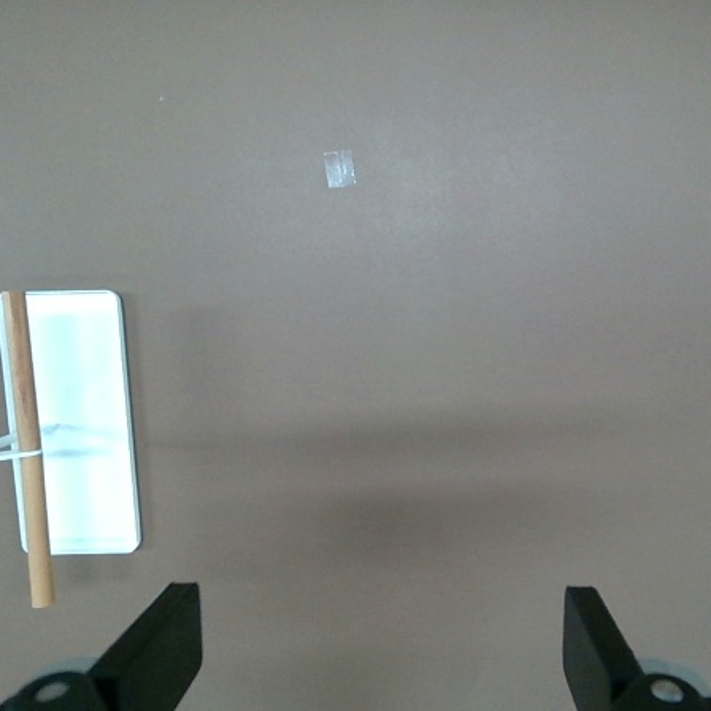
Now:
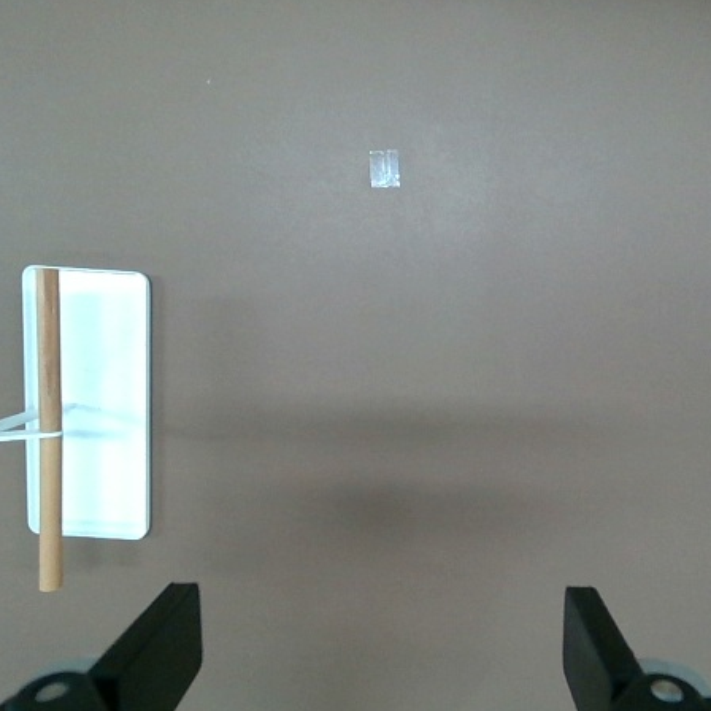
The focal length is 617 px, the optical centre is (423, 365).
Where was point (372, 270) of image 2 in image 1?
[336, 269]
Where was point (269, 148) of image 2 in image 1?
[225, 158]
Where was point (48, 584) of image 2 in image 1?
[40, 600]
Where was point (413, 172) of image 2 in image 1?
[368, 170]
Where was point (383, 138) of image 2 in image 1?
[335, 139]
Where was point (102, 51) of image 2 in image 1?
[55, 78]
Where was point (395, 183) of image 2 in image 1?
[352, 182]
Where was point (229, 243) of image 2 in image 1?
[194, 255]
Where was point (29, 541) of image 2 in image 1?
[19, 561]
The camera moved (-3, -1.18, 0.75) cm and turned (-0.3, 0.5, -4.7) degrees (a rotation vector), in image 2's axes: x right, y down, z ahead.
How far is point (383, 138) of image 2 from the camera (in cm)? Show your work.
Same point in image 1: (335, 139)
Lens distortion: small
Corrected for the turn = (335, 139) rotated by (0.3, -0.5, 4.7) degrees = (348, 128)
Disparity in x = 348 − 383 = -35 px
Pixels from centre = 348 − 423 = -75 px
Depth = (focal length × move right − pixels from centre × move ahead) / disparity = (617 × (-3) − (-75) × 0.75) / (-35) = (-1851 − (-56.25)) / (-35) = -1794.75 / (-35) = 51.3 cm
